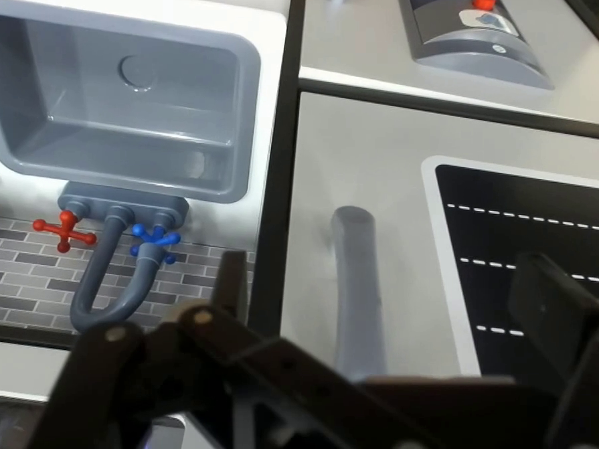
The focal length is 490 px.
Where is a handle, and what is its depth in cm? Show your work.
Position in the image: (358, 295)
Edges: (337, 294), (379, 291)
Size in pixels = √((379 - 337)² + (294 - 291)²) = 42 px
True size ≈ 1.6 cm
Depth = focal length × true size / size in pixels = 490 × 1.6 / 42 = 18.7 cm
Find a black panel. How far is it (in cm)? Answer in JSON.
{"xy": [572, 243], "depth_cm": 25.7}
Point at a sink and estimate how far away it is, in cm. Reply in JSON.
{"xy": [117, 114], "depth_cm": 53.8}
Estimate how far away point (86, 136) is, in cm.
53.6
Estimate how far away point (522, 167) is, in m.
0.299
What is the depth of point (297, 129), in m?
0.300
